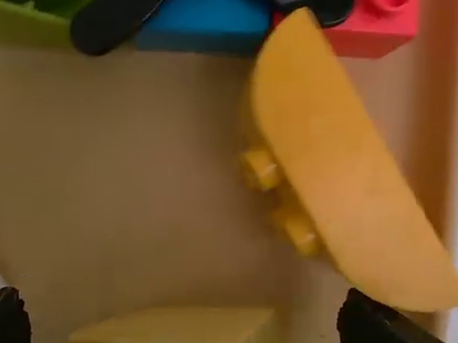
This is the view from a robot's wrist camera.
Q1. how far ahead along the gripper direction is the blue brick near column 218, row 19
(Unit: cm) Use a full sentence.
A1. Along where the gripper points, the separation between its tips and the blue brick near column 218, row 19 is 3.2 cm.

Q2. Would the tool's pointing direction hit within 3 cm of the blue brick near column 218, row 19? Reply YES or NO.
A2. NO

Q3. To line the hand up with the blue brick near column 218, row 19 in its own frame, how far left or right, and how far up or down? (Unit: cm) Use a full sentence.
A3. The alignment correction needed for the blue brick near column 218, row 19 in the gripper's own frame is 0.9 cm to the right and 5.8 cm up.

